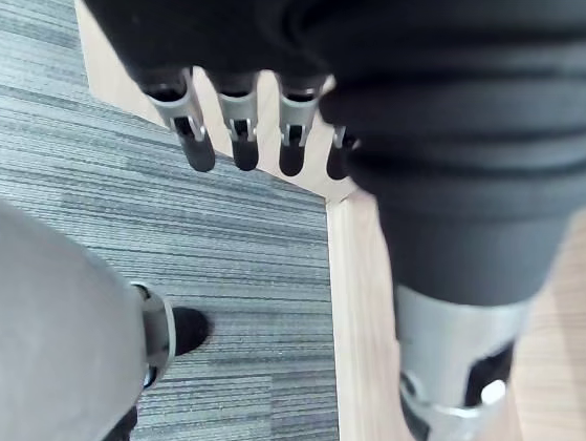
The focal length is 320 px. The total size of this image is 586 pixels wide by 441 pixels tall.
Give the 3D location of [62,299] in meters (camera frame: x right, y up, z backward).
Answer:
(-0.059, -0.020, -0.079)

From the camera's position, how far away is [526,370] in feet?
1.79

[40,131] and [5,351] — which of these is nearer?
[5,351]

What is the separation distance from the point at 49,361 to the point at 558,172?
10.2 cm

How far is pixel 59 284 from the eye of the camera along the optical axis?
80mm

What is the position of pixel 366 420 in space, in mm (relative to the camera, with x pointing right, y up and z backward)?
(106, -290, -448)

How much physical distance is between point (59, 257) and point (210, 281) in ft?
1.36

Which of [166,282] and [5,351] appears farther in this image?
[166,282]

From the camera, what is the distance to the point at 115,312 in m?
0.10

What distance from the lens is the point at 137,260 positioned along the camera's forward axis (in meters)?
0.46

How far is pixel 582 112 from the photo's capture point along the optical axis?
3.2cm

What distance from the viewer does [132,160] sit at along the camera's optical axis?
0.50m

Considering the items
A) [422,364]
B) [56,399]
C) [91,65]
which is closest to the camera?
[422,364]

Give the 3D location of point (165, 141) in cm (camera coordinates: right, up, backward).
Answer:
(-21.5, 13.2, -53.5)

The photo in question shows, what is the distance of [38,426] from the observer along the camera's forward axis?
71 mm

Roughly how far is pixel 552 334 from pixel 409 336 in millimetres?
650

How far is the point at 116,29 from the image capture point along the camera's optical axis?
0.208 ft

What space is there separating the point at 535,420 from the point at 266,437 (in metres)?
0.46

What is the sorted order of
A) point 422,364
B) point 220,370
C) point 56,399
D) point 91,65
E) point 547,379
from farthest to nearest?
1. point 547,379
2. point 220,370
3. point 91,65
4. point 56,399
5. point 422,364

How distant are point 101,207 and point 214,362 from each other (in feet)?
0.92

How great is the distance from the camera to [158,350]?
0.673 ft

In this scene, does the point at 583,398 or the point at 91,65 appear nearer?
the point at 91,65

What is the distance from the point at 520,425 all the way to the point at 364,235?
1.416 feet
